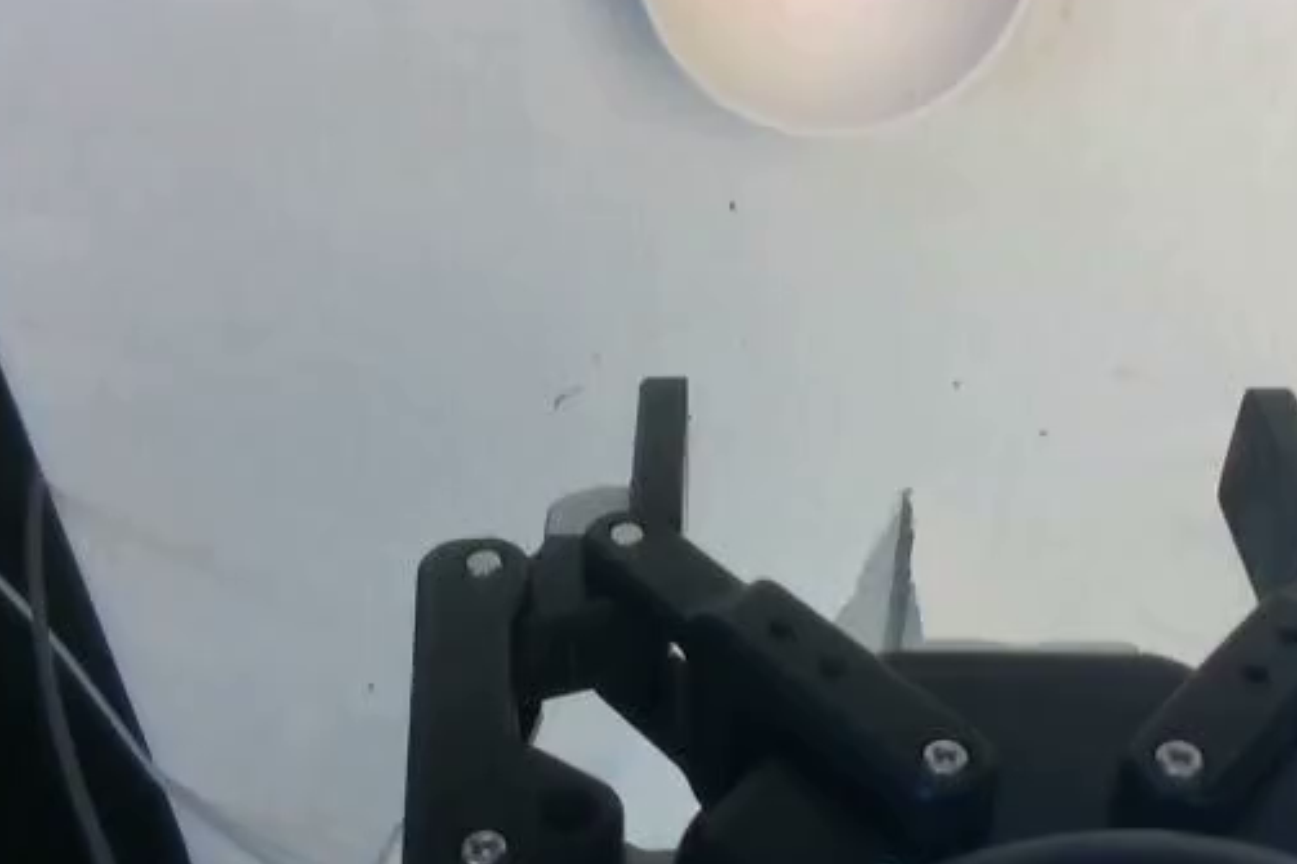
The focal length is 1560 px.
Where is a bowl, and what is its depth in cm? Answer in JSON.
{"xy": [836, 47], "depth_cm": 51.1}
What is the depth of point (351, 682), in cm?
78.5
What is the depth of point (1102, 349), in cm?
62.5
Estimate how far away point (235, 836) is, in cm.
88.3
